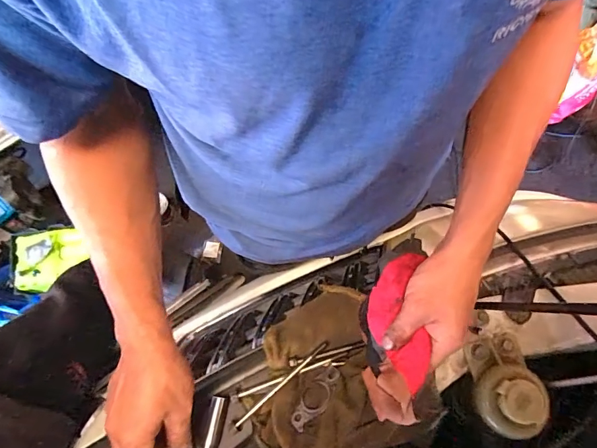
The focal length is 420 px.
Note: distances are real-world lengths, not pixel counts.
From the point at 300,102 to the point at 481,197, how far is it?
210 millimetres

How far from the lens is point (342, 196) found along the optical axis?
0.328 m

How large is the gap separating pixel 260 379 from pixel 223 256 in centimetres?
115.1

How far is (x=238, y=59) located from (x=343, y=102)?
0.072m

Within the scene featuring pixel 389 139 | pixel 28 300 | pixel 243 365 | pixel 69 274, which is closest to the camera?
pixel 389 139

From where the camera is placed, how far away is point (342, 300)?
1.775 feet

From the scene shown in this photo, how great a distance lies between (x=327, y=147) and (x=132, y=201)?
7.94 inches

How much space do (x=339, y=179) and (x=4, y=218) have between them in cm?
167.4

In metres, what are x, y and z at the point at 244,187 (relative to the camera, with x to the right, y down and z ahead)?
(-0.043, -0.029, 0.342)

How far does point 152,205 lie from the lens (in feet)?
1.338

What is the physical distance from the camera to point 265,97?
0.767 ft

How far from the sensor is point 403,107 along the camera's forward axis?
0.256 m

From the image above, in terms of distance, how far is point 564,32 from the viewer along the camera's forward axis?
0.339 m

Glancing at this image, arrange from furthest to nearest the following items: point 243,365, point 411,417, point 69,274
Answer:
point 69,274 → point 243,365 → point 411,417

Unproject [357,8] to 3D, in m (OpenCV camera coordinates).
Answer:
(0.029, -0.103, 0.200)

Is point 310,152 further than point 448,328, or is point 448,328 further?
point 448,328

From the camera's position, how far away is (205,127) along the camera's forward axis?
291mm

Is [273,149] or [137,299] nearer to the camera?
[273,149]

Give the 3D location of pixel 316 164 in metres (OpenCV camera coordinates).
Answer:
(0.014, -0.042, 0.296)

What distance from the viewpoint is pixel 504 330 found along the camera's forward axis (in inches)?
17.64

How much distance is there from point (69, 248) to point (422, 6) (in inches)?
57.34

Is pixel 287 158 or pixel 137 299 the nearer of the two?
pixel 287 158

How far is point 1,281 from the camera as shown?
1.544m
